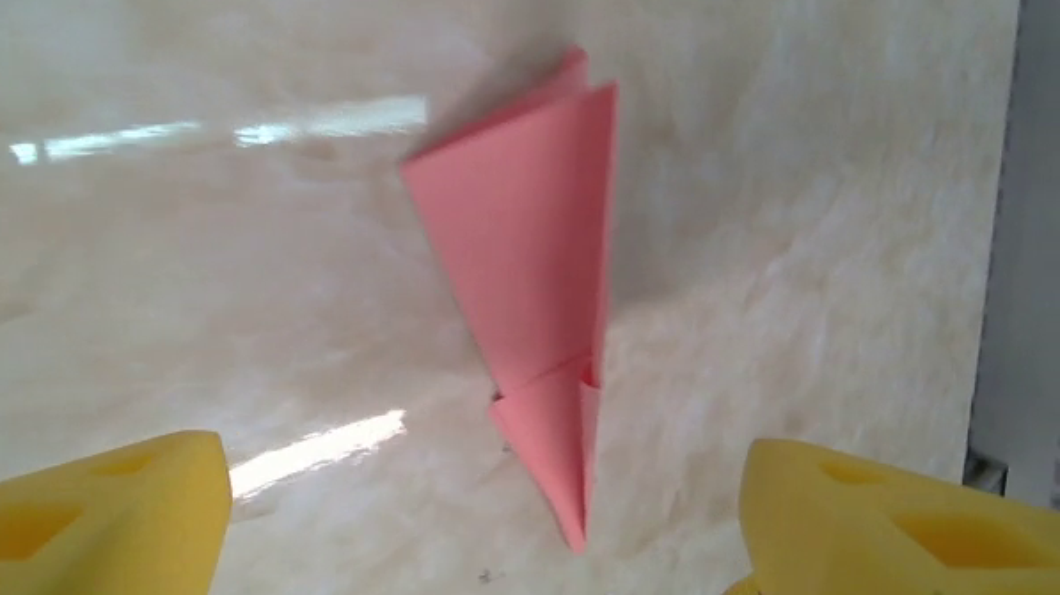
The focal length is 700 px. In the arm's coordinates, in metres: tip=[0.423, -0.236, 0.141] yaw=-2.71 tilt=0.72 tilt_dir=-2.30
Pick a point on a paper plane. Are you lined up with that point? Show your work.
Paper plane: pixel (528, 247)
Spot straight below the gripper: (198, 269)
Gap right in the image ≈ 0.117 m
Gap up in the image ≈ -0.010 m (measured in the arm's xy plane; from this camera angle, the point appears above the landing spot)
Image right, in the arm's axes = (cos(yaw), sin(yaw)) = (cos(-2.71), sin(-2.71)) = (-0.908, -0.418)
Image up, in the arm's axes = (-sin(yaw), cos(yaw)) = (0.418, -0.908)
Move = gap right · image right + gap up · image up = 0.117 · (-0.908, -0.418) + (-0.010) · (0.418, -0.908) = (-0.110, -0.040) m
Target = tip + move = (0.423, -0.236) + (-0.110, -0.040) = (0.313, -0.276) m
Distance to move = √((-0.110)² + (-0.040)²) = 0.117 m
Lined up (within 0.02 m)? 0.117 ≥ 0.02, so no
